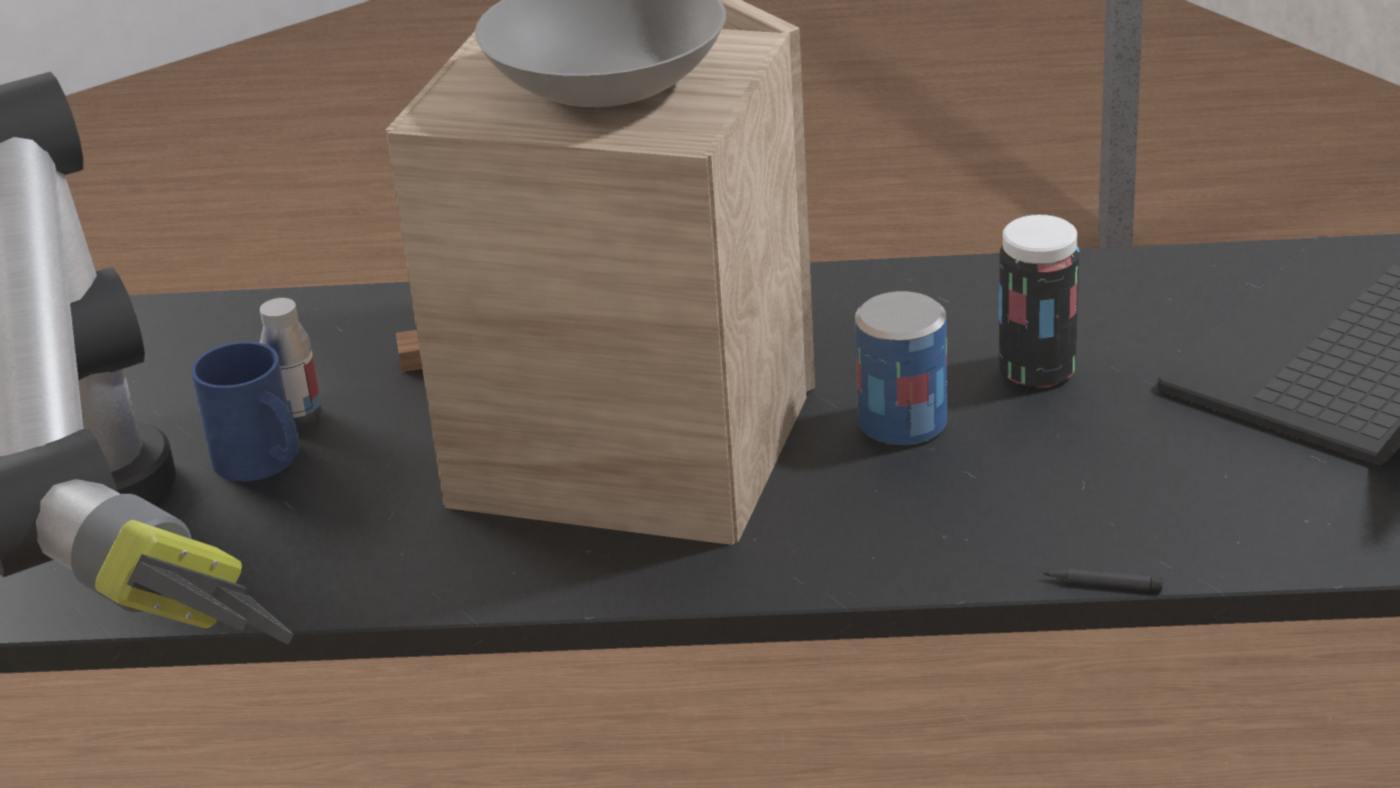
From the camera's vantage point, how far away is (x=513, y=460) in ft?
5.893

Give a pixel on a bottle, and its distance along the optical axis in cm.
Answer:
(293, 361), 191.8 cm

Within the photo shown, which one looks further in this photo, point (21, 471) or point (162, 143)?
point (162, 143)

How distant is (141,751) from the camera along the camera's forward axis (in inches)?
119.56

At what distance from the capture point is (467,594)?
1745 millimetres

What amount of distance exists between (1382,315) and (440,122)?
2.802ft

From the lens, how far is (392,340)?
81.64 inches

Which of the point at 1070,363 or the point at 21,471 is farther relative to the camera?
the point at 1070,363

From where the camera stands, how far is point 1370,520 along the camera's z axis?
175.0cm

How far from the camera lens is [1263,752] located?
113.96 inches

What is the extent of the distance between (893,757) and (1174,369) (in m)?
1.129

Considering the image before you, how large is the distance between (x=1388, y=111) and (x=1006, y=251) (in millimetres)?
2755

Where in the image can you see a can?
(901, 368)

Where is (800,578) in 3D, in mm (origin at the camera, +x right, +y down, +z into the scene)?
(77, 141, 1735)

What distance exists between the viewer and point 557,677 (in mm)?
3111

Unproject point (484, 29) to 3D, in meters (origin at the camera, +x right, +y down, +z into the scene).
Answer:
(-0.162, -0.273, 1.698)

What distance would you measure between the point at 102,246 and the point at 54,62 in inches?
28.88

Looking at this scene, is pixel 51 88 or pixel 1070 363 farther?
pixel 1070 363

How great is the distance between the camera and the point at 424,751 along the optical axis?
3000 mm
